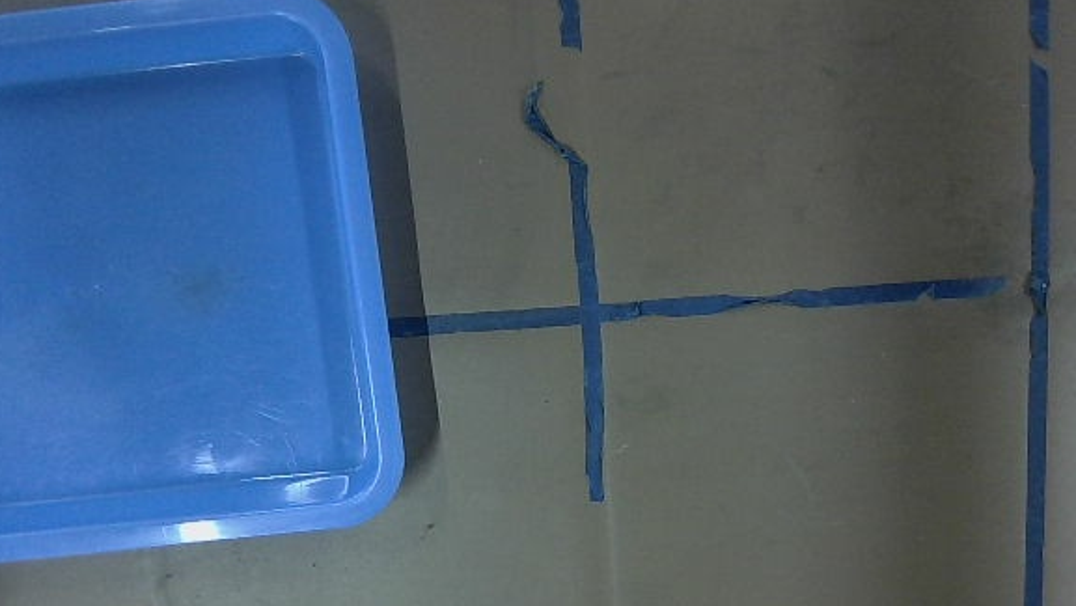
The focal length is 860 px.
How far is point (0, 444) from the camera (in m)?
0.461
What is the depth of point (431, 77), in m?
0.437
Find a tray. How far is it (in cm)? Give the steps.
Pixel: (375, 276)
Endpoints: (128, 1), (184, 543)
Span in the image = √((184 - 128)² + (543 - 1)²) = 545 px
Physical span ≈ 26.4 cm
Depth = focal length · physical span / span in the image = 860 · 26.4 / 545 = 41.7 cm
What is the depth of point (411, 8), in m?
0.432
